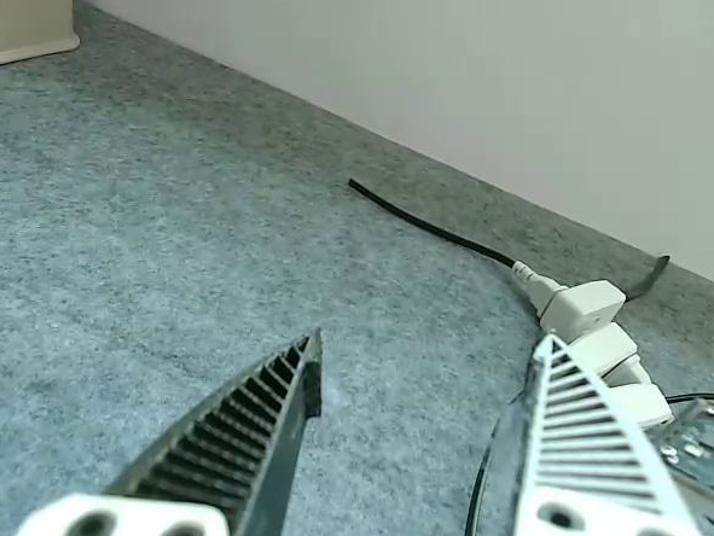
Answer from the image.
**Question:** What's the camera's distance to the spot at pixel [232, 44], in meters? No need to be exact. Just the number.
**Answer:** 0.46

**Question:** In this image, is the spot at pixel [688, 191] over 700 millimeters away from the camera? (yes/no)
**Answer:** No

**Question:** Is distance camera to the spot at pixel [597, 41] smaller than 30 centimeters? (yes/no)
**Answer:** No

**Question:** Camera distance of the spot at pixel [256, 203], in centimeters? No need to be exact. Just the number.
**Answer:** 34

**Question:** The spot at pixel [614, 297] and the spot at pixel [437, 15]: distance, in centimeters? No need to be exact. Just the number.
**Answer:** 24

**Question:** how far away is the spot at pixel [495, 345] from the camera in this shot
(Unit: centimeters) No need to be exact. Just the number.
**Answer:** 31

